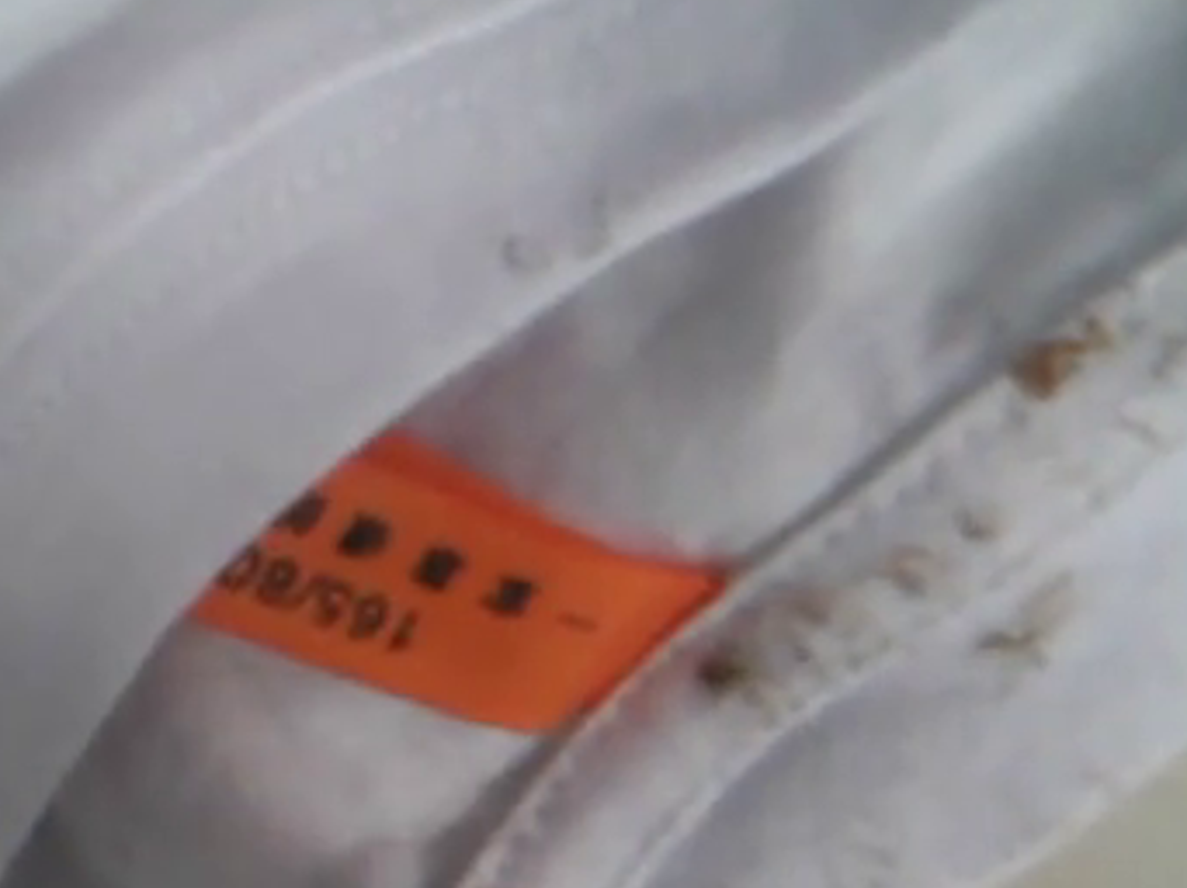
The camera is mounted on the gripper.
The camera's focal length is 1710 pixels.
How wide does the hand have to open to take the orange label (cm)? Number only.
1.5
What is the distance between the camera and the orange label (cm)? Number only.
10.6
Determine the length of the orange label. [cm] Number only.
2.4
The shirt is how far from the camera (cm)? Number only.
10.6
